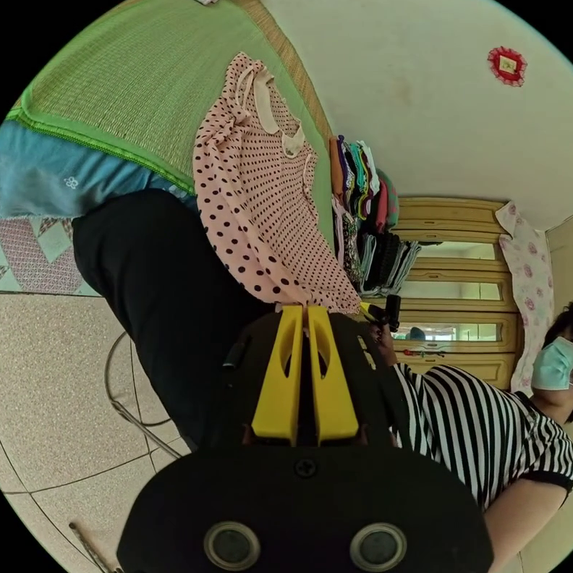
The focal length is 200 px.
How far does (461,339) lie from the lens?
2.011 metres

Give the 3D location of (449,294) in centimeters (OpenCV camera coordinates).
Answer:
(213.5, 3.3, 215.4)

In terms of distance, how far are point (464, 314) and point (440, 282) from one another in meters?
0.544

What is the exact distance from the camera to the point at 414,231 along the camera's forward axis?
7.756 feet

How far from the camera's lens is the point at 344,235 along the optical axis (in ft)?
5.072

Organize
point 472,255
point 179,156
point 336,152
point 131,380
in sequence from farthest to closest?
point 472,255, point 336,152, point 131,380, point 179,156

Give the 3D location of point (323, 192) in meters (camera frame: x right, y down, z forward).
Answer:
(0.234, -0.641, 1.296)

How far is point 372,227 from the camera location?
2.081 meters

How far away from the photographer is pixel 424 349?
2.194 m

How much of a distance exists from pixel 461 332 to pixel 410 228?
156.4 cm

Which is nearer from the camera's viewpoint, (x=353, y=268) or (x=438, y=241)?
(x=353, y=268)

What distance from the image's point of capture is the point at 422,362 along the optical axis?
85.81 inches

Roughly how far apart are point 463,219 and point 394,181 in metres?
1.107

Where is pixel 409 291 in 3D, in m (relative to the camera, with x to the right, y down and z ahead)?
(1.613, 0.034, 2.395)

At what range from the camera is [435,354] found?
2.126 meters

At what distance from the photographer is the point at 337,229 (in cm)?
152.7

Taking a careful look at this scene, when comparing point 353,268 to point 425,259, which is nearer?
point 353,268

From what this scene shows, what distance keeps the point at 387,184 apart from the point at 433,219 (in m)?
0.979

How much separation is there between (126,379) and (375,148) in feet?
9.188

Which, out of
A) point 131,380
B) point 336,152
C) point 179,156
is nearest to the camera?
point 179,156

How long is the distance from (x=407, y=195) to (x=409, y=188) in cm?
20.4

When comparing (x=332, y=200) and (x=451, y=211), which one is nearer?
(x=332, y=200)

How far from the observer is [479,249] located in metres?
1.986
